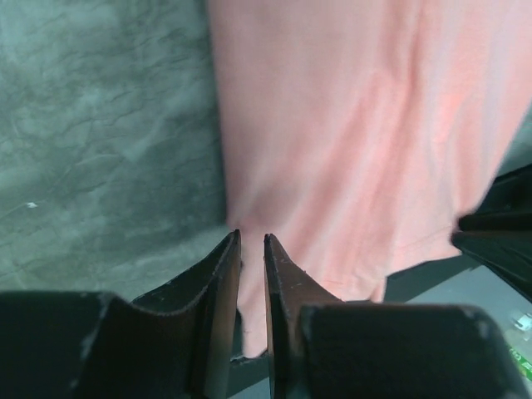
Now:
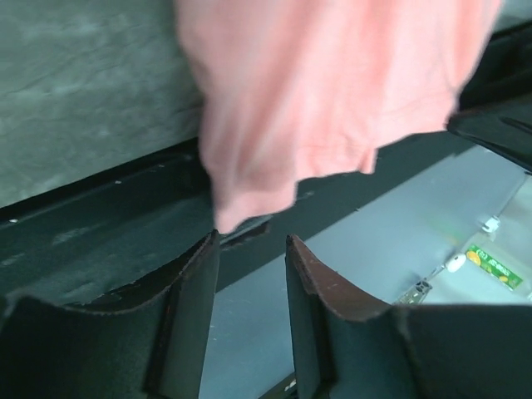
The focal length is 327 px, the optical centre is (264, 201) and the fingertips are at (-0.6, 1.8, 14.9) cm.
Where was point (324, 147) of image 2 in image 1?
[339, 283]
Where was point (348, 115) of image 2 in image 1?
[360, 261]
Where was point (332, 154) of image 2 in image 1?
[345, 287]
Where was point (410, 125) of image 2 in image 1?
[420, 256]
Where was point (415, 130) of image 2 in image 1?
[425, 258]
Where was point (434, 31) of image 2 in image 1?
[438, 187]
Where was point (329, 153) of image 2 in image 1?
[343, 287]
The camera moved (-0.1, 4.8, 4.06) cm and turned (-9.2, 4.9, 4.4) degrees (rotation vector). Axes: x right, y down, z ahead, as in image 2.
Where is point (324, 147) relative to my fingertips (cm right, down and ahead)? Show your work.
Match in image 1: (339, 283)
Lens distortion: small
Without the rotation = (339, 283) rotated by (9.2, -4.9, -4.4) degrees = (312, 223)
Parallax in y = 223 - 147 = 76 px
Pixels from centre = 223 - 201 = 22 px
Depth = (focal length · move down - pixels from centre · move ahead) / parallax = (327 · 4.8 - 22 · 4.06) / 76 = (1569.6 - 89.32) / 76 = 1480.28 / 76 = 19.5 cm
Right of the camera = (x - centre x) · depth / focal length = (324 - 264) · 19.5 / 327 = 3.6 cm
Down from the camera = (y - centre y) · depth / focal length = (147 - 201) · 19.5 / 327 = -3.2 cm
Offset = (right, down, depth) - fingertips = (3.6, -3.2, 19.5) - (-0.6, 1.8, 14.9) = (4.2, -5.0, 4.6) cm
Between the fingers? no
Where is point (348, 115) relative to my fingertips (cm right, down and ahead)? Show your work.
Match in image 1: (360, 261)
Lens distortion: small
Without the rotation = (360, 261) rotated by (9.2, -4.9, -4.4) degrees = (331, 201)
Parallax in y = 201 - 115 = 86 px
Pixels from centre = 201 - 201 = 0 px
Depth = (focal length · move down - pixels from centre · move ahead) / parallax = (327 · 4.8 - 0 · 4.06) / 86 = (1569.6 - 0) / 86 = 1569.6 / 86 = 18.3 cm
Right of the camera = (x - centre x) · depth / focal length = (348 - 264) · 18.3 / 327 = 4.7 cm
Down from the camera = (y - centre y) · depth / focal length = (115 - 201) · 18.3 / 327 = -4.8 cm
Offset = (right, down, depth) - fingertips = (4.7, -4.8, 18.3) - (-0.6, 1.8, 14.9) = (5.3, -6.6, 3.4) cm
Between the fingers? no
